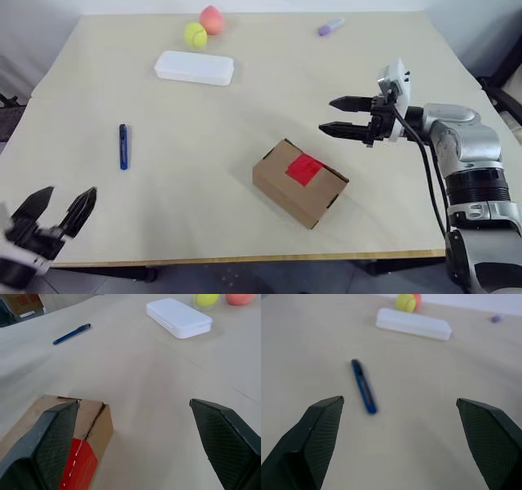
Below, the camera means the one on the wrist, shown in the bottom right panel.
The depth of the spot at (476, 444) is 8 cm.
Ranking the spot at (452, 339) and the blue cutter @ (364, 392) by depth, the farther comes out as the spot at (452, 339).
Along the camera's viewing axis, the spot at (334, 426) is 9 cm out.
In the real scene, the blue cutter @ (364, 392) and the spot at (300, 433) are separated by 18 cm, point to point.
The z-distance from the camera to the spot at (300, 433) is 6 cm.
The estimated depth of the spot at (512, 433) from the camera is 6 cm.
